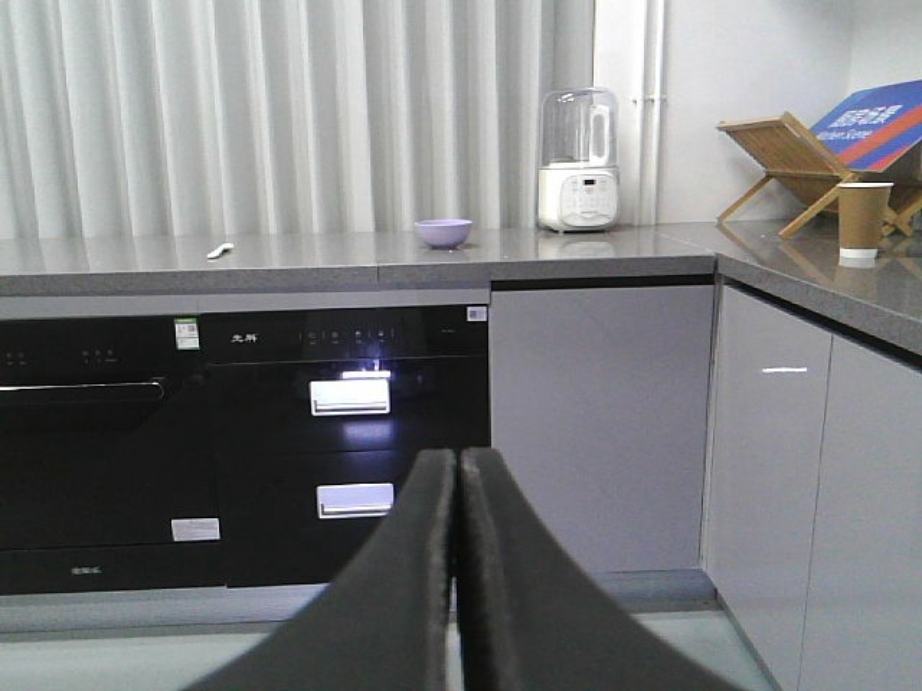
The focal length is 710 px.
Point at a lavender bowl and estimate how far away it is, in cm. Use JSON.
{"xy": [442, 232], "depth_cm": 157.7}
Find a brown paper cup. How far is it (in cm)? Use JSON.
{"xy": [865, 219], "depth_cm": 126.2}
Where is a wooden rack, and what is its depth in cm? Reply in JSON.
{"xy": [785, 161], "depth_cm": 176.7}
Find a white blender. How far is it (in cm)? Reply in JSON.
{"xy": [578, 140], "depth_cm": 186.3}
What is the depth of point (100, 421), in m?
1.478
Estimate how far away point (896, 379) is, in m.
0.900
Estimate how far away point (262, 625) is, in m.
1.613
